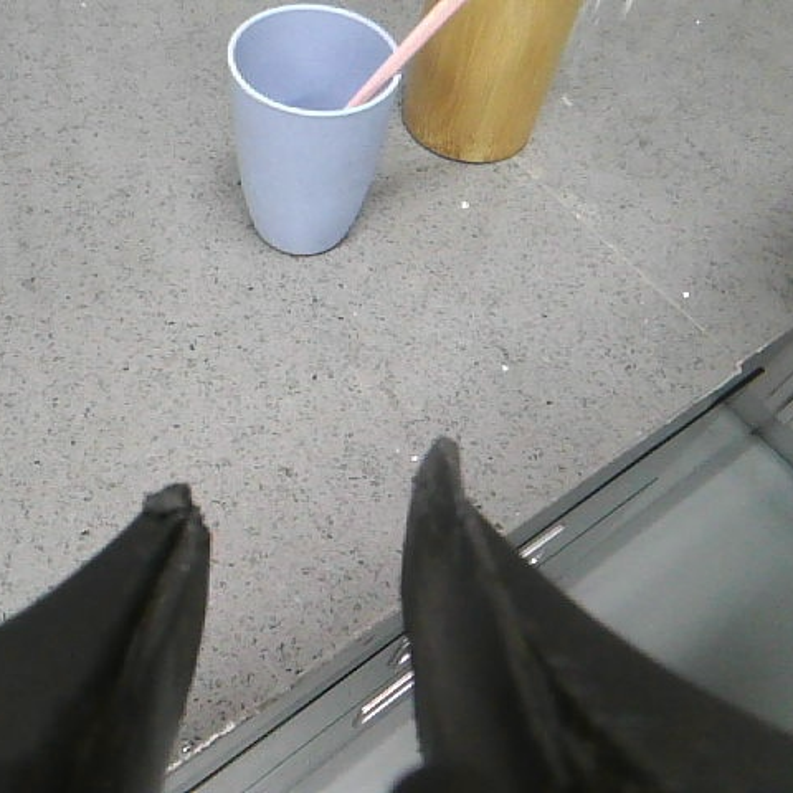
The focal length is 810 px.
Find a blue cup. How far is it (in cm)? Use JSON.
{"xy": [301, 58], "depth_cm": 40.0}
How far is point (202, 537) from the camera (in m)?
0.114
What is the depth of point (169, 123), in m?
0.487
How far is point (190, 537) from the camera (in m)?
0.108
